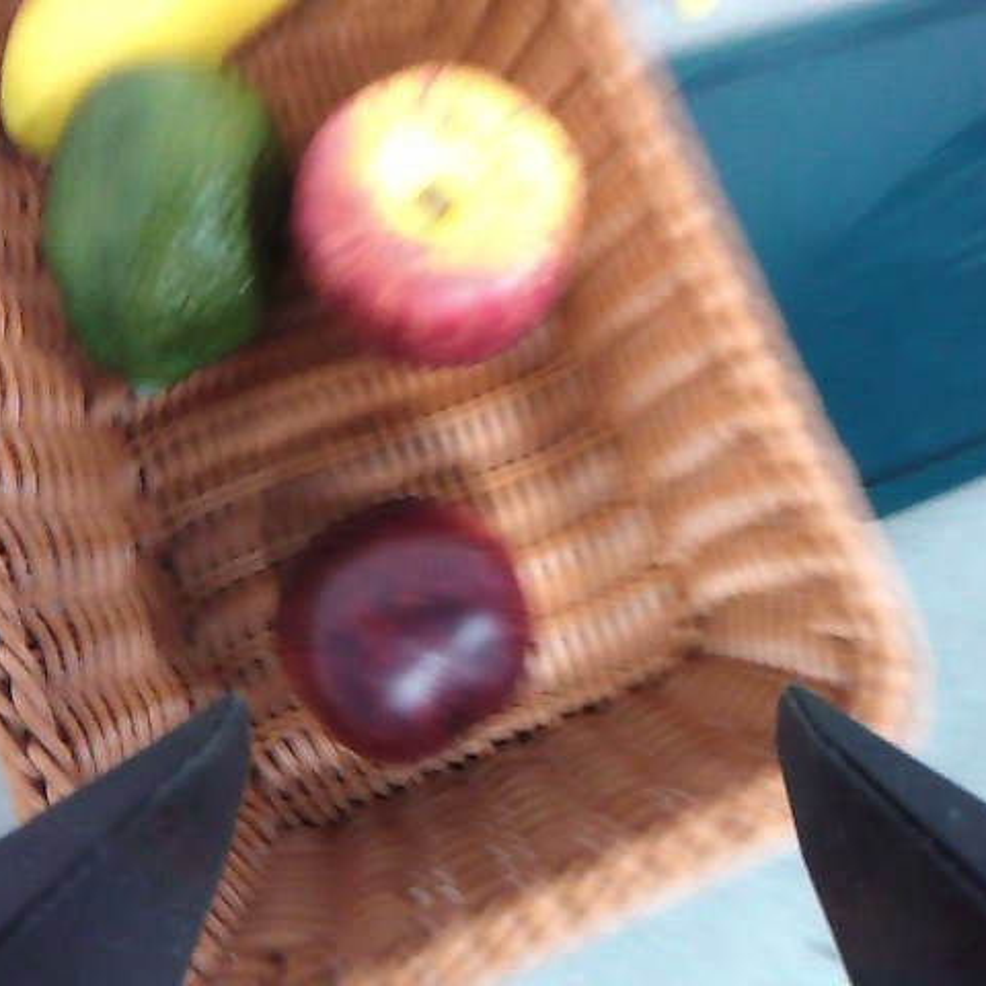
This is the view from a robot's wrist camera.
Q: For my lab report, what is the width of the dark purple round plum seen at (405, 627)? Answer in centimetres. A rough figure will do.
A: About 5 centimetres.
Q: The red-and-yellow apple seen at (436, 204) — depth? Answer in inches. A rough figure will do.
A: About 8 inches.
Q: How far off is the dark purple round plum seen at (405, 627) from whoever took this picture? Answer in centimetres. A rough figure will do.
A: About 20 centimetres.
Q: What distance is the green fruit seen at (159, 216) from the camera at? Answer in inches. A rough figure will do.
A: About 8 inches.
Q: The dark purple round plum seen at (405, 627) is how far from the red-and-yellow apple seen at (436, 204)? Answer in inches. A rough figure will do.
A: About 4 inches.
